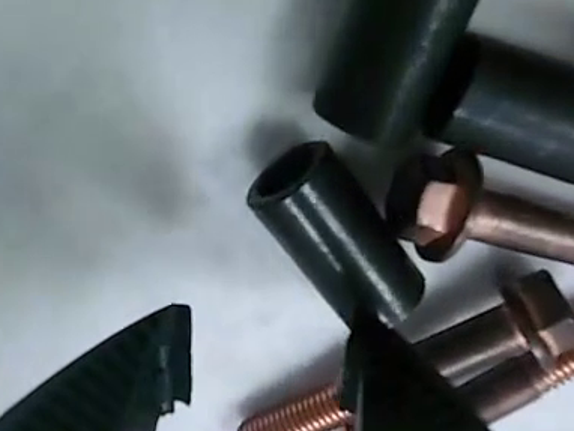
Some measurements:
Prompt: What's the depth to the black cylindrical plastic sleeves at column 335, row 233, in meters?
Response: About 0.121 meters.

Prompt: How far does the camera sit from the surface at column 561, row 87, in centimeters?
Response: The camera is 11.3 centimeters from the surface at column 561, row 87.

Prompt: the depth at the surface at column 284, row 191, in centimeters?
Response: Looks like 11.8 centimeters.

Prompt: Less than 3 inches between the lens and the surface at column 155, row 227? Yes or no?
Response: No.

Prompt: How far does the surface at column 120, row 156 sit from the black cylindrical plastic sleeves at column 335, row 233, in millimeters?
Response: About 43 millimeters.

